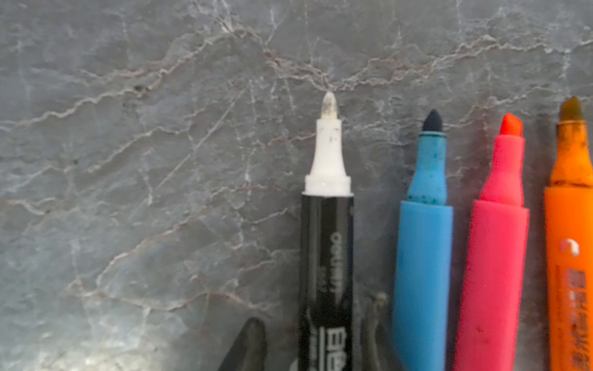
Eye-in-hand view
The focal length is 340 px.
Q: Let me know whether the light-blue marker at (424, 262) is farther from the camera than 20 cm. (yes/no)
A: no
Q: How far are the spot at (50, 242) and the light-blue marker at (424, 262) from each other? Give it in cm. Round it.
A: around 10 cm
Q: Checking: how far is the spot at (50, 242) from my camera right now? Give it in cm. Round it.
A: around 10 cm
Q: The spot at (408, 197) is how far from the spot at (211, 185)? Give it in cm. Round it.
A: around 6 cm
Q: What distance is there between the black-and-white marker at (327, 262) and the red-pink highlighter at (496, 272)? Give it in cm. Round it.
A: around 5 cm
Q: Find the depth of the spot at (541, 346). Give it in cm. Round it.
A: around 11 cm
